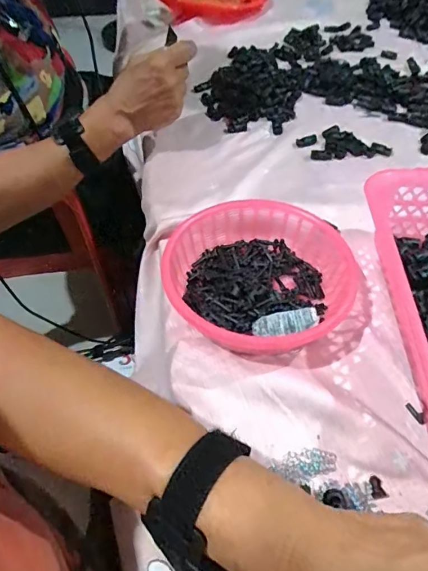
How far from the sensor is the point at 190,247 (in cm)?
43.8

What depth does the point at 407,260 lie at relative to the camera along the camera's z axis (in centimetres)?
44.3

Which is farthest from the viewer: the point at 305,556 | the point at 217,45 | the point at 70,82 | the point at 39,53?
the point at 217,45

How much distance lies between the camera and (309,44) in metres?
0.80

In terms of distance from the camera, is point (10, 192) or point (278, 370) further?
point (10, 192)

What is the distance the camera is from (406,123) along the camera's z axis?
0.64 metres

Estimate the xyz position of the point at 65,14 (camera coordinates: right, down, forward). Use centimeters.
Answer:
(-74.5, -134.9, 215.5)

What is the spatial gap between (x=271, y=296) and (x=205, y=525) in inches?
9.36

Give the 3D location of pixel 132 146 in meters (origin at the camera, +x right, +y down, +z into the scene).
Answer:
(-0.125, -0.213, 0.669)

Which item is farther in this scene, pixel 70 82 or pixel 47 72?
pixel 70 82

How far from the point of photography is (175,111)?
549 mm

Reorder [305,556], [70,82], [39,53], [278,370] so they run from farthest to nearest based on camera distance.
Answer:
[70,82] > [39,53] > [278,370] > [305,556]

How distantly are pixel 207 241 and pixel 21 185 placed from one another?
0.24m

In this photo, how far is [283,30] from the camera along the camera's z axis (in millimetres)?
841

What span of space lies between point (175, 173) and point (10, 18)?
29.2cm

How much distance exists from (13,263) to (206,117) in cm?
38.5

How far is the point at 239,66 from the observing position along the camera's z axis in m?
0.72

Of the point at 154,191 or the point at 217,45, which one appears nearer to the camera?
the point at 154,191

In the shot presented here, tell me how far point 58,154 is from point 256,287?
0.962ft

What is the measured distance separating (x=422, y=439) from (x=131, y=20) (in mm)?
912

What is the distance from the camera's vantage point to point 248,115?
2.090 feet

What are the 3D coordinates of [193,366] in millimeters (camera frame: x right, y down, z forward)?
(-18, 70, 386)

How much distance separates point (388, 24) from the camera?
0.87 meters
